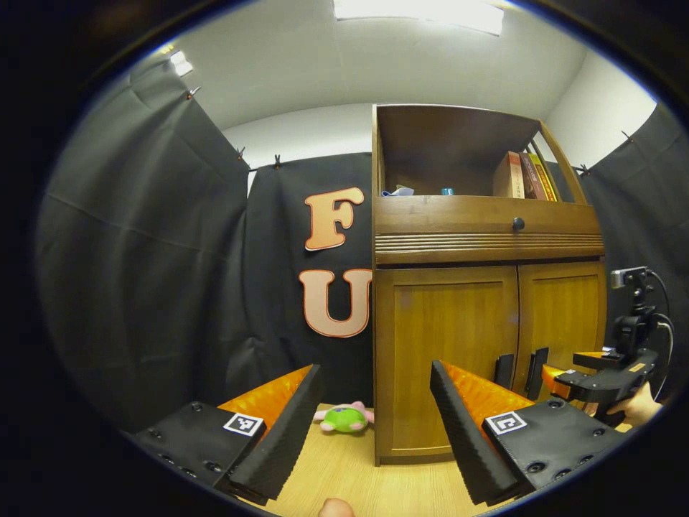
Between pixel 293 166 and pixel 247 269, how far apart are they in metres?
0.707

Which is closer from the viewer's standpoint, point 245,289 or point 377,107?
point 377,107

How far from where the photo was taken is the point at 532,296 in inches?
13.18

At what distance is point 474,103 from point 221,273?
266.6 centimetres

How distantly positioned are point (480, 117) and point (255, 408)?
928mm

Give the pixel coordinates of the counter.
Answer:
(347, 481)

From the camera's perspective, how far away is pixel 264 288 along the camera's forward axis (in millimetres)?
991

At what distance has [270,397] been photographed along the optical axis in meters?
0.098

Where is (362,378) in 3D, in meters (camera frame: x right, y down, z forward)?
(0.064, 0.598, 0.879)

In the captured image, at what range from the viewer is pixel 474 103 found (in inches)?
60.24

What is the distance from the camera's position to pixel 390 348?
385mm

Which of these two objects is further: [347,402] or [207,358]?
[347,402]

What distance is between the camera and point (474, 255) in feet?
1.218

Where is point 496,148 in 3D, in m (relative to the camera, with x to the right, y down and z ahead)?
(0.576, -0.503, 0.658)

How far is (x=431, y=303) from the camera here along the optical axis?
387 mm

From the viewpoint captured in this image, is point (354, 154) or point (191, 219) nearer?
point (191, 219)

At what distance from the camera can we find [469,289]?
1.230 ft

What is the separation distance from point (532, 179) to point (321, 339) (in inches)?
41.82
